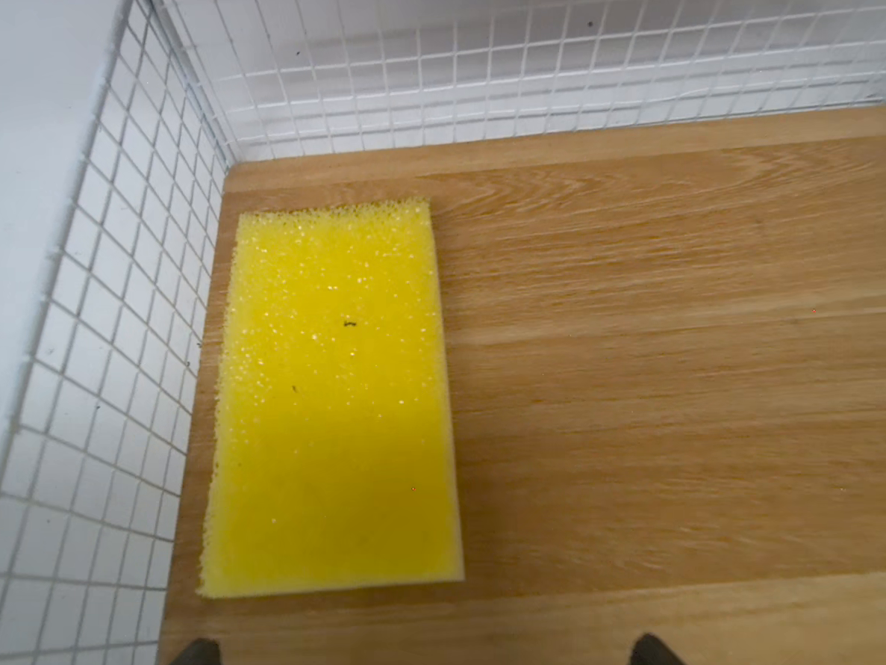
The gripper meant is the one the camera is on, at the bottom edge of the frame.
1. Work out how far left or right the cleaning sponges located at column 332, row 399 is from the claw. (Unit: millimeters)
24 mm left, roughly.
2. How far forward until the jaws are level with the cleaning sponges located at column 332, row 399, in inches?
Roughly 2.7 in ahead of the tips.
